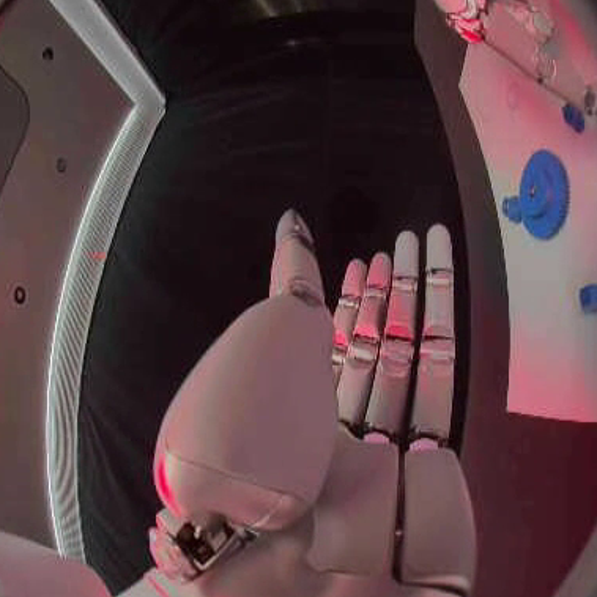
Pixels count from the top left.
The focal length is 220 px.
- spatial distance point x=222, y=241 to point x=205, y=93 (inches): 42.2
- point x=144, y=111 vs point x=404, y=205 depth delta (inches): 20.0
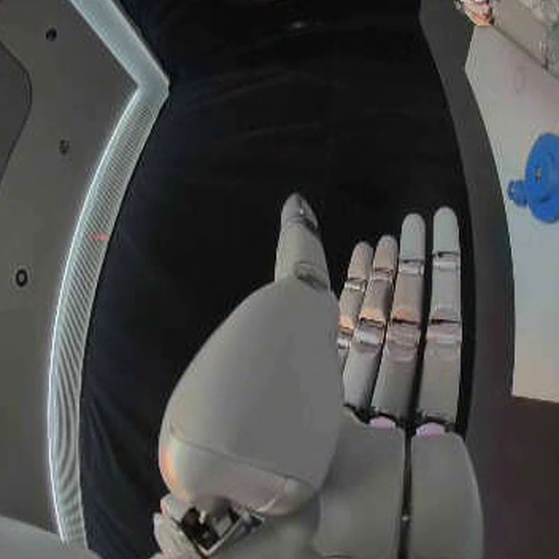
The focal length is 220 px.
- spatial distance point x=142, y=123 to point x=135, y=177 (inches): 16.4
